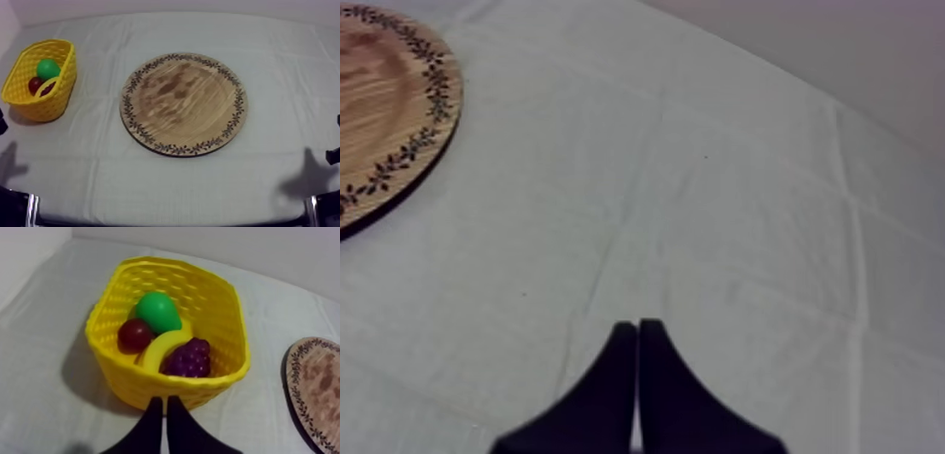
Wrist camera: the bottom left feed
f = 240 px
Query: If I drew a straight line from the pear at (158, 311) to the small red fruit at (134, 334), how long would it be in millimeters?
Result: 54 millimeters.
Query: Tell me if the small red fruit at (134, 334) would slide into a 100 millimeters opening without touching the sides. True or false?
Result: True.
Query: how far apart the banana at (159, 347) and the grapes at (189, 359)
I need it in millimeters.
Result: 62 millimeters.
